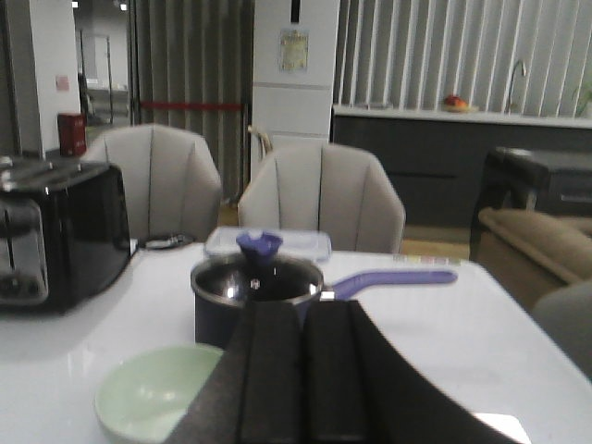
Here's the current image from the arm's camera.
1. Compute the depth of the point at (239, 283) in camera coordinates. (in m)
0.56 meters
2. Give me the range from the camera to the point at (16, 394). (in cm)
48 centimeters
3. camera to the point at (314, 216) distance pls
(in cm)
140 centimeters
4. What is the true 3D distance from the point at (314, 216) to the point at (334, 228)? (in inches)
3 inches
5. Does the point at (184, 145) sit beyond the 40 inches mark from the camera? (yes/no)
yes
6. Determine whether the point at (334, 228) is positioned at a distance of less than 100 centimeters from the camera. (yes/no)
no
